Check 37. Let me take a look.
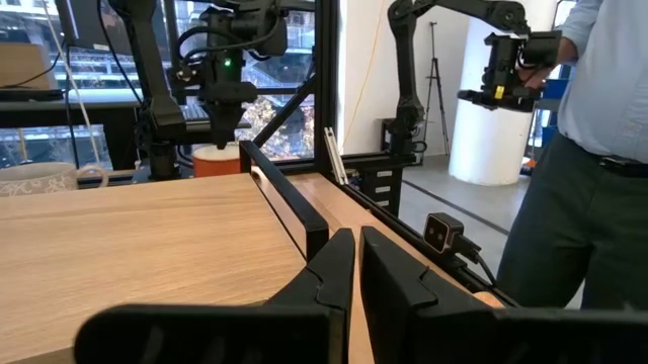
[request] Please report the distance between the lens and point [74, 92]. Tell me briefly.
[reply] 95 cm.
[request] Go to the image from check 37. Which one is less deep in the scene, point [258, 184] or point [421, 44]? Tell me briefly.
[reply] Looks like point [258, 184].
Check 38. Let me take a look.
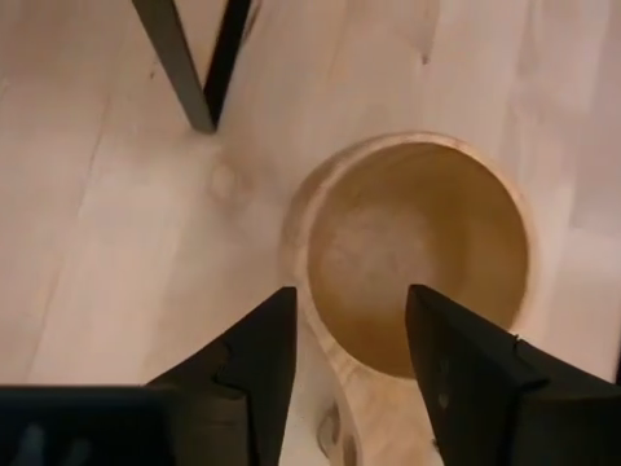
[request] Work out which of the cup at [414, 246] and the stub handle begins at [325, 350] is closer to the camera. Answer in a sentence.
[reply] Pretty sure it's the stub handle begins.
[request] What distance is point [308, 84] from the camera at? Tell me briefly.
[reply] 21 cm.
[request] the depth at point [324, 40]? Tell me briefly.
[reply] Approximately 22 cm.
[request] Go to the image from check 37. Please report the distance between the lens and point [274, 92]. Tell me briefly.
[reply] Estimated at 379 cm.
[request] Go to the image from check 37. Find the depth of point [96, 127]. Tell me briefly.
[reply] Roughly 98 cm.
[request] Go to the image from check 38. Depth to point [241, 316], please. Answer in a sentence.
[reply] That's 20 cm.
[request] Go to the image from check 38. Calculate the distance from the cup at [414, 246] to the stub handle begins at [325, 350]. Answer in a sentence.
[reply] It comes to 8 cm.
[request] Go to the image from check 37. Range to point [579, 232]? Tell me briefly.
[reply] Looks like 59 cm.
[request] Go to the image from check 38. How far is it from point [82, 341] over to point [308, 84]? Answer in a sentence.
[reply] It comes to 16 cm.
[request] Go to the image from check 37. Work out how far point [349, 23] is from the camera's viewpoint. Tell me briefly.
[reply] Roughly 330 cm.
